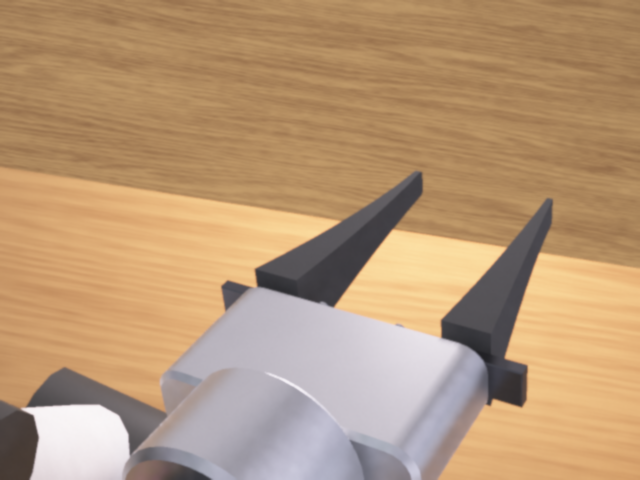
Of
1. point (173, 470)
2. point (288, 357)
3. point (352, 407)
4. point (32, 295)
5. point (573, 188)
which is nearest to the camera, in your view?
point (173, 470)

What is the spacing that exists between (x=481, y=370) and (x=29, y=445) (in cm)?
16.3

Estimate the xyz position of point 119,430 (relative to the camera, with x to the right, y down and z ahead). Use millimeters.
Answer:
(-107, 101, 572)

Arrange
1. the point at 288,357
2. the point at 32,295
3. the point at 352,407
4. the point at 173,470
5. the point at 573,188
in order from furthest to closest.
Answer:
1. the point at 573,188
2. the point at 32,295
3. the point at 288,357
4. the point at 352,407
5. the point at 173,470

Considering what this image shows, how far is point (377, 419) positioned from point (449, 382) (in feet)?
0.105

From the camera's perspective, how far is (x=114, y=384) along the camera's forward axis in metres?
0.792

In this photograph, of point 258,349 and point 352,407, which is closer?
point 352,407

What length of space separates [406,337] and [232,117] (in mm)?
1351

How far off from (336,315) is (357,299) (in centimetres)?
40.3

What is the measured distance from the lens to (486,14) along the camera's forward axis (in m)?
1.812

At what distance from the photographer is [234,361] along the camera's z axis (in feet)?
1.316

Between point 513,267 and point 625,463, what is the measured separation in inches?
14.87

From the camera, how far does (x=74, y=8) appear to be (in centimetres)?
182.1

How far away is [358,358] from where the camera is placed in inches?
15.61

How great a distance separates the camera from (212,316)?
81.5 cm

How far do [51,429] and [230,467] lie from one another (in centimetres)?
18.5

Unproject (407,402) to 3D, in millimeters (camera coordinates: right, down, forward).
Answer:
(30, 56, 374)

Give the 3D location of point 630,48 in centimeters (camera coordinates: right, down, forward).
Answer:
(51.3, -31.6, 178.0)

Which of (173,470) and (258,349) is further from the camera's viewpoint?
(258,349)

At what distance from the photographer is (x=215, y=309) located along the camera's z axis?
0.818 m

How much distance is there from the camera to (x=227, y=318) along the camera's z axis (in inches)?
16.70

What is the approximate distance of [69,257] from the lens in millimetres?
837

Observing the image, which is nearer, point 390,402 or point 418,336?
point 390,402
